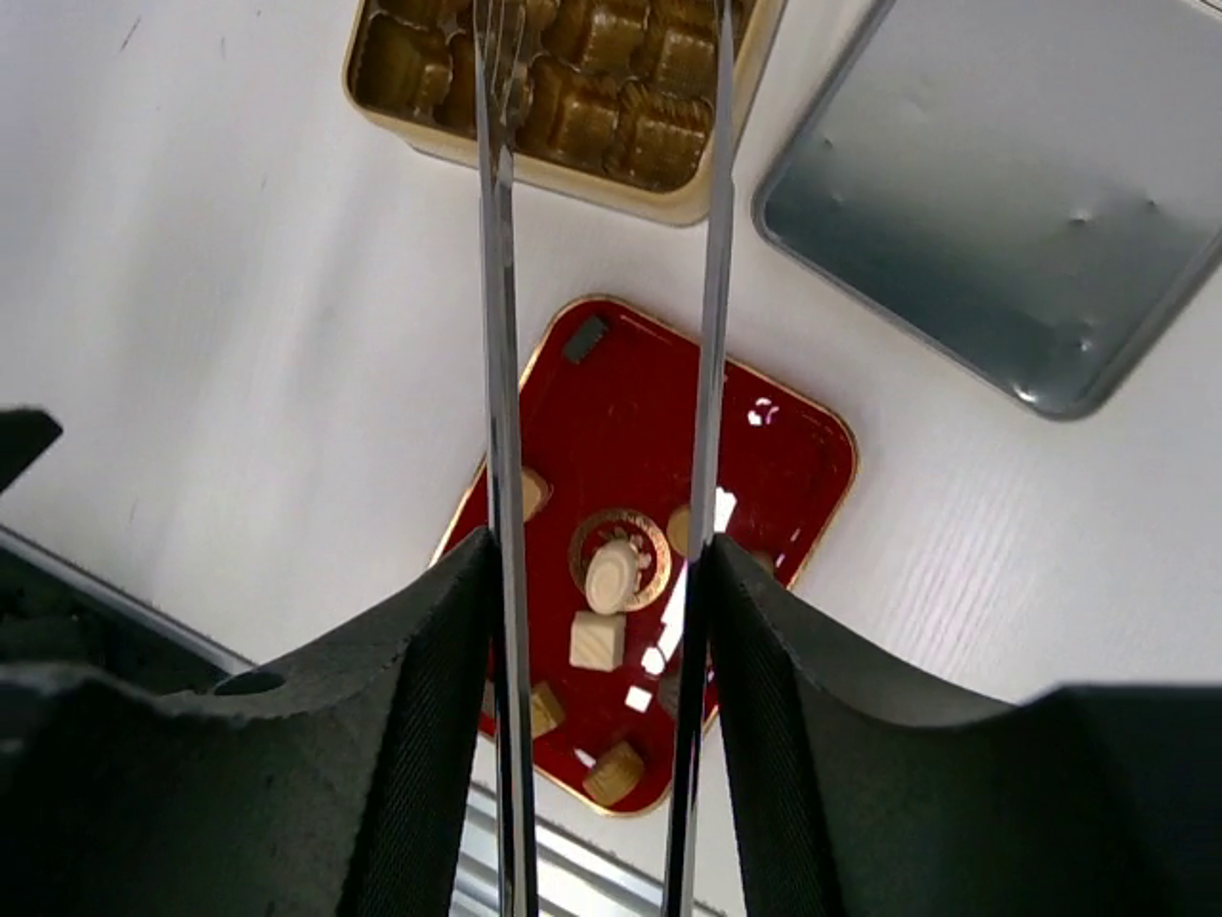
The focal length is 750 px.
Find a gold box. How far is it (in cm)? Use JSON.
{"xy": [554, 182], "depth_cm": 35.7}
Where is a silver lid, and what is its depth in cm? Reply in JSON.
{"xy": [993, 191], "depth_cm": 34.0}
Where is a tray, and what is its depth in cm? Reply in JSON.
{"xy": [648, 413], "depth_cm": 38.4}
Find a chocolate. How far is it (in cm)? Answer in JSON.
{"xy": [598, 640], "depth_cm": 38.4}
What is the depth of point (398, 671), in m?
0.083
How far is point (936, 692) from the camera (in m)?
0.076
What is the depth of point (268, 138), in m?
0.422
